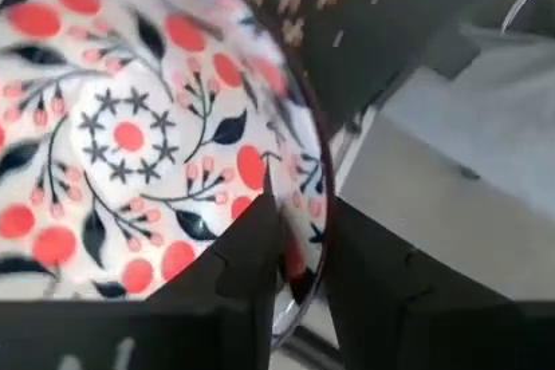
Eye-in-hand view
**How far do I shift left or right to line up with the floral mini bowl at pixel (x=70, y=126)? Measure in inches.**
2.7in left

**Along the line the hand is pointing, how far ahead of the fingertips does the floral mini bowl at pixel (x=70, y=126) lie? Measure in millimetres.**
Approximately 30mm

